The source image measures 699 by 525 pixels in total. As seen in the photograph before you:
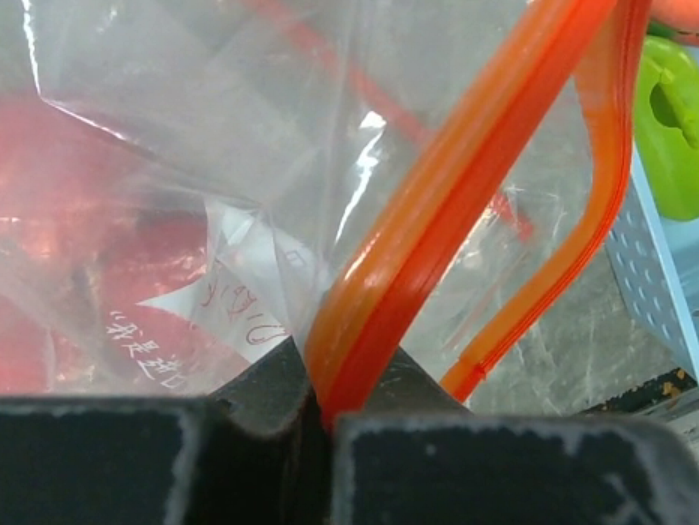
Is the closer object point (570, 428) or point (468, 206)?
point (570, 428)

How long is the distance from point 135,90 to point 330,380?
24.7 cm

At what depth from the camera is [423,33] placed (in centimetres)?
28.8

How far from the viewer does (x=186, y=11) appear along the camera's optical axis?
0.282 m

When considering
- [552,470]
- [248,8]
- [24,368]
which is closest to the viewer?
[552,470]

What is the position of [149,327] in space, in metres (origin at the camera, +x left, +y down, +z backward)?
(0.103, 0.033, -0.309)

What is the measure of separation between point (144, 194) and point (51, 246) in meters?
0.054

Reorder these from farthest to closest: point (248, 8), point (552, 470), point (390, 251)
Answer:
1. point (248, 8)
2. point (390, 251)
3. point (552, 470)

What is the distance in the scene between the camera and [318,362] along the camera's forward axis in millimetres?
89

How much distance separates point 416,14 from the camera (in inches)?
11.25

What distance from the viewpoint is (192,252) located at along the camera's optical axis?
0.305 m

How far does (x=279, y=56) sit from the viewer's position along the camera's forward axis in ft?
0.946

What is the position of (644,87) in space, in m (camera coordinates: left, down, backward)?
(-0.130, -0.077, -0.249)

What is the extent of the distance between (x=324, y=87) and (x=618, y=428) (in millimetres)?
276

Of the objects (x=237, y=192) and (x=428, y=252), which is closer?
(x=428, y=252)

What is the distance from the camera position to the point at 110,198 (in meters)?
0.301

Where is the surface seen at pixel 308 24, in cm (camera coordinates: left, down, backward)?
(2.0, -11.8, -28.6)

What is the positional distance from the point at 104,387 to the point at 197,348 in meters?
0.051

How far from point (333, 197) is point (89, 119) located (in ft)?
0.418

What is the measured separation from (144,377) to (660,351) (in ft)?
0.945

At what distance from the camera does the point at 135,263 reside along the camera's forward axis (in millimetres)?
305

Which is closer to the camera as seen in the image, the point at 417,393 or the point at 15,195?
the point at 417,393

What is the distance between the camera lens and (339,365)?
87mm
